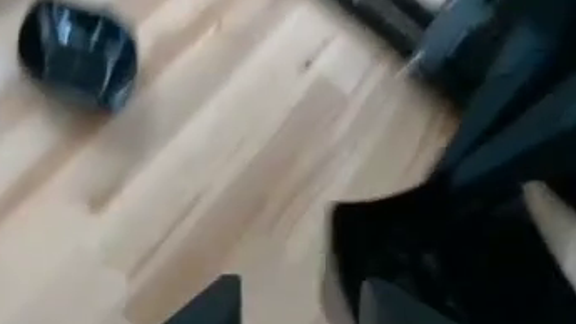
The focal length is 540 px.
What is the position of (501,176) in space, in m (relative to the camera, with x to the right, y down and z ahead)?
(0.064, 0.005, 0.165)

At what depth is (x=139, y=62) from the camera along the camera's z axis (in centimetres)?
44.3

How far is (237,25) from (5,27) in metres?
0.194

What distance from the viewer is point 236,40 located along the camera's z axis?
49.4cm

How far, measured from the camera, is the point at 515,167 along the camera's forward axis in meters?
0.163

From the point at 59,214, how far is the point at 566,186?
0.485 m

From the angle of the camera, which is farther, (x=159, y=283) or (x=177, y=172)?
(x=177, y=172)

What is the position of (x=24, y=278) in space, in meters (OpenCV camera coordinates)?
(-0.169, 0.074, 0.332)

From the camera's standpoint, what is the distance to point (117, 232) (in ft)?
1.214

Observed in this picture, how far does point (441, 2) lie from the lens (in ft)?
2.000

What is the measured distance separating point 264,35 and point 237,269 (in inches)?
8.95

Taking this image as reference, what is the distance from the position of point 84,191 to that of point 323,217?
18.6 centimetres

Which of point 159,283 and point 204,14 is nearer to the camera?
point 159,283

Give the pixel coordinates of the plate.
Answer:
[459, 283]

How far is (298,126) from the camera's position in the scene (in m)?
0.477

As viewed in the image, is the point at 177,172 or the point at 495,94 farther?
the point at 177,172

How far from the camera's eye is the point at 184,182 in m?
0.408

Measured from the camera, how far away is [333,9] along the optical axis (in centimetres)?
56.4
